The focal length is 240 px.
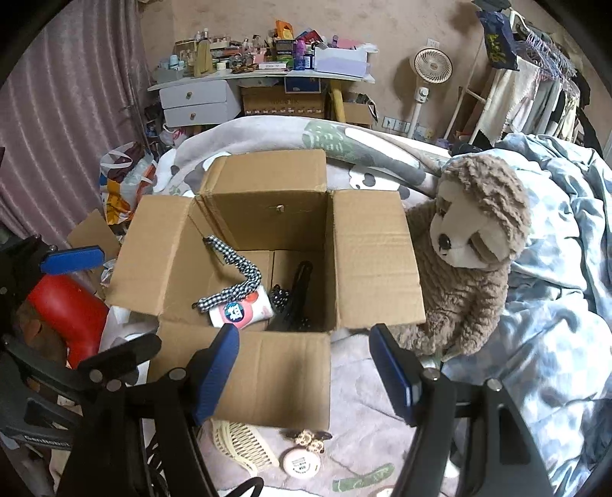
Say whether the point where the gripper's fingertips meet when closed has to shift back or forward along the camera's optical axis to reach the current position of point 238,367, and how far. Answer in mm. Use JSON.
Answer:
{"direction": "forward", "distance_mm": 53}

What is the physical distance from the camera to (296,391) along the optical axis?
0.559 feet

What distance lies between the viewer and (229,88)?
2.928 ft

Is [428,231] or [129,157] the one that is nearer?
[428,231]

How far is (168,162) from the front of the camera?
53.9 centimetres

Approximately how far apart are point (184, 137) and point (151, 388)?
1.439m

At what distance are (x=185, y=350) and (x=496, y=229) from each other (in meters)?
0.311

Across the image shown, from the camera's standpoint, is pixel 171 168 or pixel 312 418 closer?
pixel 312 418

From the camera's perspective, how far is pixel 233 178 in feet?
0.953

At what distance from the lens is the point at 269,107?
1082 millimetres

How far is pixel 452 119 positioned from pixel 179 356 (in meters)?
1.789

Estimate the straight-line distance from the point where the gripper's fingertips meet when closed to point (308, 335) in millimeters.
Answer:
78

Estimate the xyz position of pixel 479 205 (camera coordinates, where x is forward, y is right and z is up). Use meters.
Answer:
(0.169, 0.160, 0.050)

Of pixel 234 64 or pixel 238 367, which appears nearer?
pixel 238 367

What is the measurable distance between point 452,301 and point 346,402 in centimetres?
20.4

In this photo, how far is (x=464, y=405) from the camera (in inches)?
2.27

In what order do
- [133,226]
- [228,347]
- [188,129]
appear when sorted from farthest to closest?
[188,129]
[133,226]
[228,347]

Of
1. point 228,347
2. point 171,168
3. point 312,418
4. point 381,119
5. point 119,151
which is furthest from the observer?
point 381,119

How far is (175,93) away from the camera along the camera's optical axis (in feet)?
2.789

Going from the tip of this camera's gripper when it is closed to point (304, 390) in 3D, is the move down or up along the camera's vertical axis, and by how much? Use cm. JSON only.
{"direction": "down", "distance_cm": 7.2}

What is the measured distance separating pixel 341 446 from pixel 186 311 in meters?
0.279

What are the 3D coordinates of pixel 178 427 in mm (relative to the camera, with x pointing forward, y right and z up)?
(46, -36, -48)

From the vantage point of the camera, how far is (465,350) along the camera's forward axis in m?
0.238

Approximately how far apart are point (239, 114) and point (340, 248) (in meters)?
1.287

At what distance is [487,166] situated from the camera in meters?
0.161

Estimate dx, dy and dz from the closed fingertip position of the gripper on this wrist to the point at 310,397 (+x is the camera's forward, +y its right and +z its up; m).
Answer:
(0.038, 0.003, -0.076)

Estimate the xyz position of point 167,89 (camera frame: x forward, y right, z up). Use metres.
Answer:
(0.820, -0.725, 0.887)
